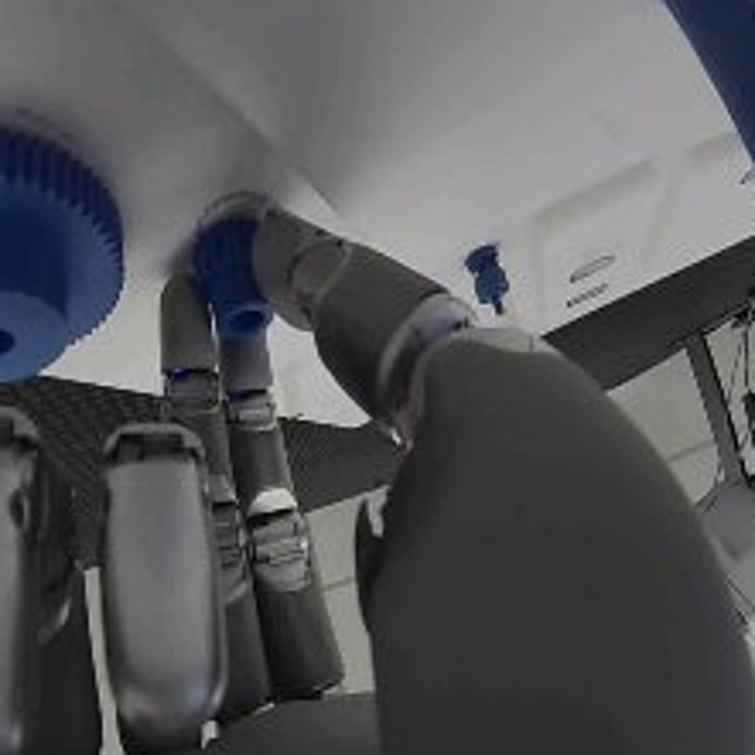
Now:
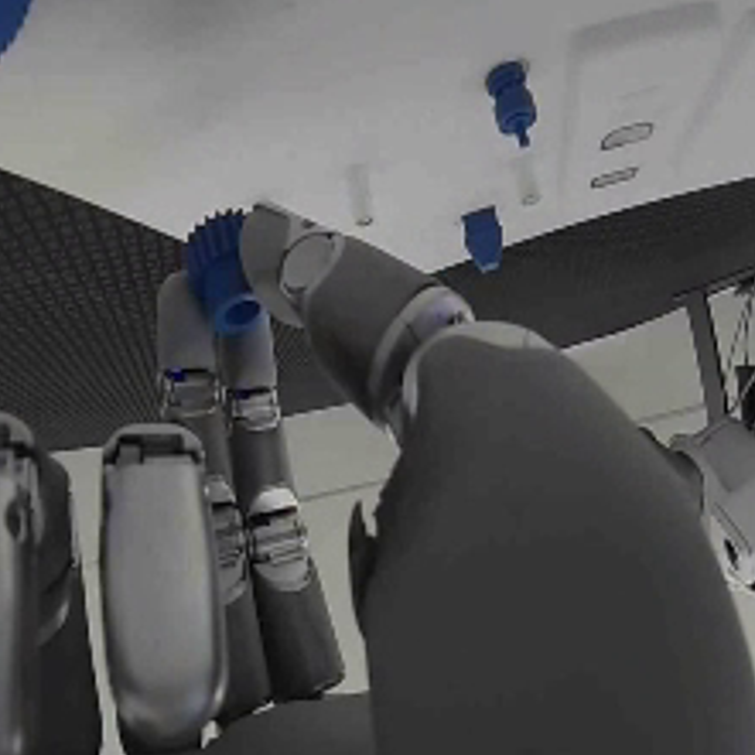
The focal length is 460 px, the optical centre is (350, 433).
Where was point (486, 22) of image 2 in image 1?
[460, 230]
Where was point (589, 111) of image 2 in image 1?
[554, 266]
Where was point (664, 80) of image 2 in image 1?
[617, 225]
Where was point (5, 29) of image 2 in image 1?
[98, 315]
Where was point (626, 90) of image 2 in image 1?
[585, 242]
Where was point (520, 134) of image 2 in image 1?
[496, 303]
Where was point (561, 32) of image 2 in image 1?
[523, 217]
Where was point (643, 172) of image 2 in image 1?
[613, 284]
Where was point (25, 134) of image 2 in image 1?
[96, 363]
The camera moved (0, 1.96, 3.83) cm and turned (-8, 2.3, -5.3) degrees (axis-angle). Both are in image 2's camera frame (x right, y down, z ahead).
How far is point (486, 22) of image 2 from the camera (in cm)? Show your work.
Match in image 1: (460, 230)
Lens distortion: too large to triangulate
Depth by eye: about 11.0 cm
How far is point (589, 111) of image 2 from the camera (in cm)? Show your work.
Match in image 1: (554, 266)
Lens distortion: too large to triangulate
Depth by eye: about 14.4 cm
